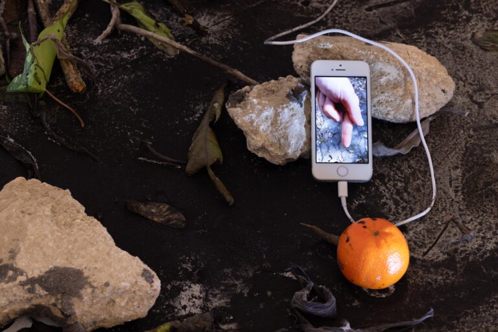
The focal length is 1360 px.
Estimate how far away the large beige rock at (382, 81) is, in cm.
134.7
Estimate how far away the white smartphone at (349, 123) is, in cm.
132.2
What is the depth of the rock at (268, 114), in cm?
132.0
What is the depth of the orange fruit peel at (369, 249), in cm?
124.9
